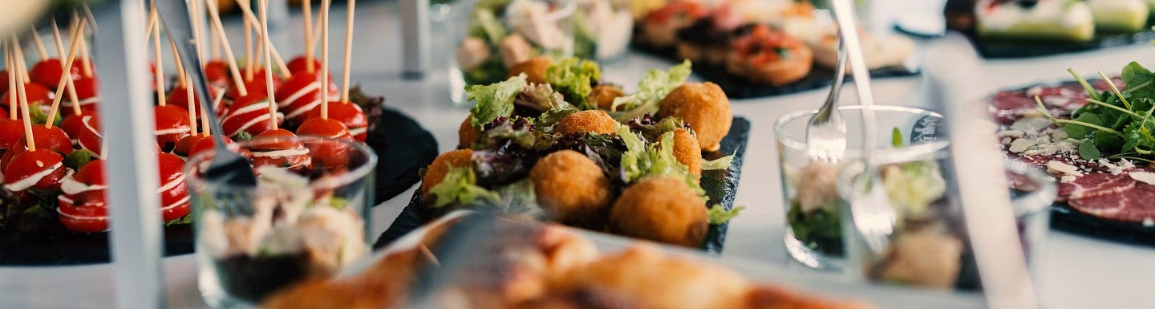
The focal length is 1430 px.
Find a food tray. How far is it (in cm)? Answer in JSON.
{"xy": [709, 183], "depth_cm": 69.7}
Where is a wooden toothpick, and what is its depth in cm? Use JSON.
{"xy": [24, 102], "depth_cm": 64.3}
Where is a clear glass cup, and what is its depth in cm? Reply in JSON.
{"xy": [940, 222], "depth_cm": 48.5}
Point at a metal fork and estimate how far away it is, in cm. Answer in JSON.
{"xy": [829, 120], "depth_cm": 60.1}
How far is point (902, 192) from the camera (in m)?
0.50
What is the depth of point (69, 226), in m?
0.64
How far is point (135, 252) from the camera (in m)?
0.47
